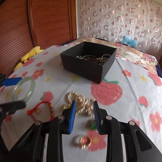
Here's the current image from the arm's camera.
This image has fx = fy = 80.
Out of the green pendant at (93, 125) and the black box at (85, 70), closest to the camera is the green pendant.
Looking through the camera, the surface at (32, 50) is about 53.0 cm away.
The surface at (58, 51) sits 35.3 cm from the camera.
